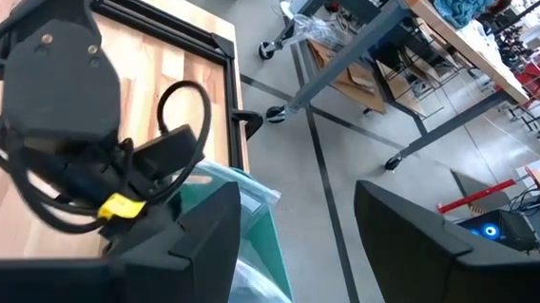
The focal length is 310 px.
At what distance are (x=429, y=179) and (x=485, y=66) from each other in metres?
1.528

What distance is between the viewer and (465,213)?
2.865 metres

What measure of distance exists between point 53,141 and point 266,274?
293mm

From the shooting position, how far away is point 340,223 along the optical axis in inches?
71.59

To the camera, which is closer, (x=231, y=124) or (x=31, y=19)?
(x=31, y=19)

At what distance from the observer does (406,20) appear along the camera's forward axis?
85.43 inches

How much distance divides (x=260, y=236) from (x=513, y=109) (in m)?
6.766

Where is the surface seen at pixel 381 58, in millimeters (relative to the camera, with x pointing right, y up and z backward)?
(837, 699, -2306)

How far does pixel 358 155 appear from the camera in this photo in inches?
92.06

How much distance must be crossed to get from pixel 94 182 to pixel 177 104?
1.192 feet

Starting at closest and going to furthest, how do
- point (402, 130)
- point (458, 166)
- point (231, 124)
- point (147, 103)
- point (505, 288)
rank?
point (505, 288) → point (147, 103) → point (231, 124) → point (402, 130) → point (458, 166)

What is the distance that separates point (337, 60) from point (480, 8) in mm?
719

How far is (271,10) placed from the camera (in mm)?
2736

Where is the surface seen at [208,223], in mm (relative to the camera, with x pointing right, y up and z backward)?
(-15, -17, -73)

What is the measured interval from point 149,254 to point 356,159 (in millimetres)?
2321

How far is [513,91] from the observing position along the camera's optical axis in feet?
5.783

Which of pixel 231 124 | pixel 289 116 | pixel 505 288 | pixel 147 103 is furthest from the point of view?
pixel 289 116

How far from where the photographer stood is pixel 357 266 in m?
1.719

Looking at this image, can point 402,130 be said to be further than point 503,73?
Yes

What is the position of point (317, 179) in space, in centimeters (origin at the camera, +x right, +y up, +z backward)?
(28.7, -16.8, -189.8)

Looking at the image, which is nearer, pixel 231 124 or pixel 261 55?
pixel 231 124

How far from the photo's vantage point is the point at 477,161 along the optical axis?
13.342 feet

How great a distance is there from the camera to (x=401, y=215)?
3.05 inches
